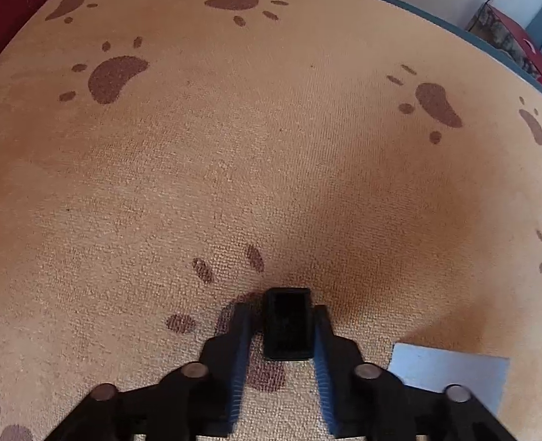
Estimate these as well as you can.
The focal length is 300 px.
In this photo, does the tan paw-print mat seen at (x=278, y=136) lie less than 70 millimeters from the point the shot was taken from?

no

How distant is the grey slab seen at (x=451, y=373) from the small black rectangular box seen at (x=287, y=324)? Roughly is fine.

81 millimeters

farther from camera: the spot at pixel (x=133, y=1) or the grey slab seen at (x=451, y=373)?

the spot at pixel (x=133, y=1)

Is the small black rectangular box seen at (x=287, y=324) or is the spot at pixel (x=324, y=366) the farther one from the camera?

the small black rectangular box seen at (x=287, y=324)

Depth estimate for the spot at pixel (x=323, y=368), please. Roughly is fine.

84 millimeters

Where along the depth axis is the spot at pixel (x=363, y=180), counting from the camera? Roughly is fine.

156 millimeters

